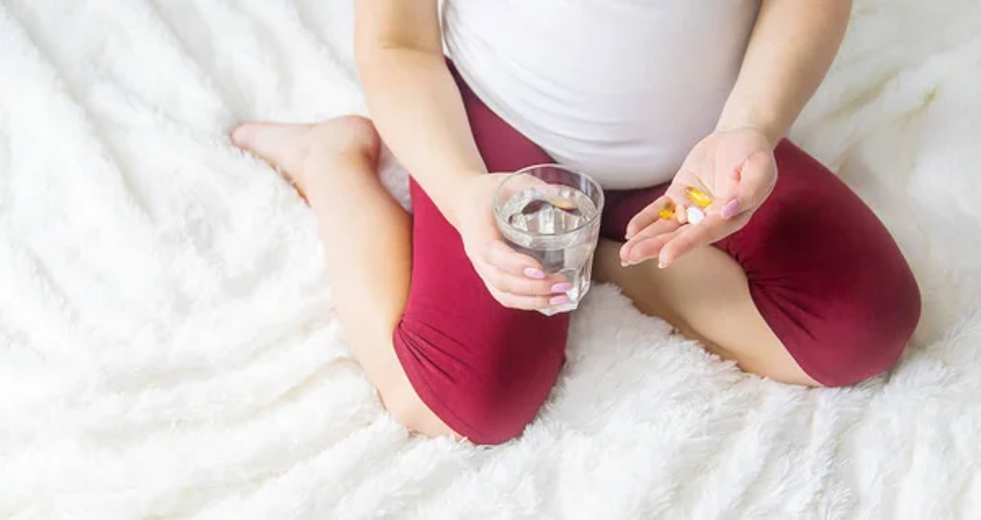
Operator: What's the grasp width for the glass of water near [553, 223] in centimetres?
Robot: 8 cm.
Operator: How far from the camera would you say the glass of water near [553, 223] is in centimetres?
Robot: 117 cm.
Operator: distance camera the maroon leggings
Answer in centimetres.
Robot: 127 cm.
